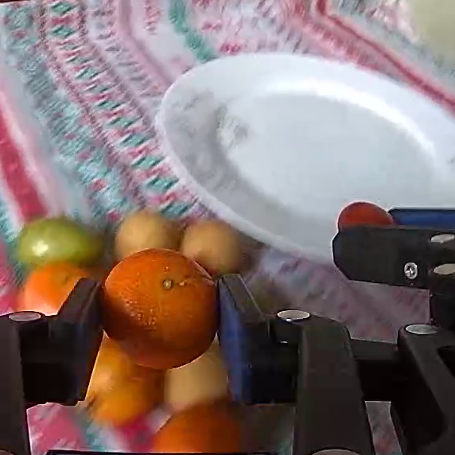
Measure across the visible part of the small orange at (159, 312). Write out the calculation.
Physical span ≈ 3.1 cm
Opposite edges: (159, 250), (159, 368)
Span in pixels = 368 − 250 = 118 px
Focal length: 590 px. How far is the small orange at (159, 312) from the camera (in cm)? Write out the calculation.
Depth = focal length × physical span / span in pixels = 590 × 3.1 / 118 = 15.5 cm
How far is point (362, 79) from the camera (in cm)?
40.2
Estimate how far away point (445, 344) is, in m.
0.09
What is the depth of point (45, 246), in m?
0.24
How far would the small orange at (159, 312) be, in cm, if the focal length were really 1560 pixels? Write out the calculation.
Depth = focal length × physical span / span in pixels = 1560 × 3.1 / 118 = 41.0 cm
